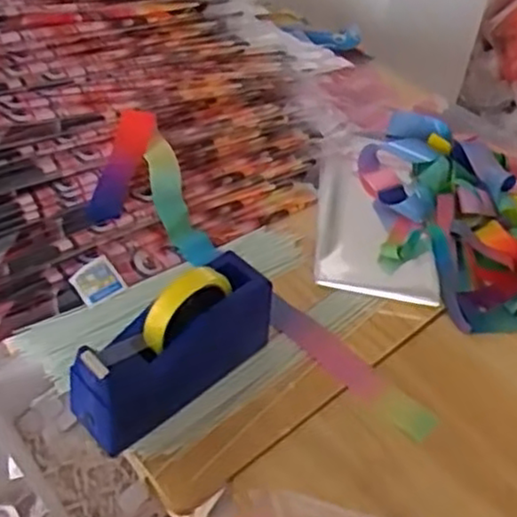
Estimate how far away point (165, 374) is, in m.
0.689
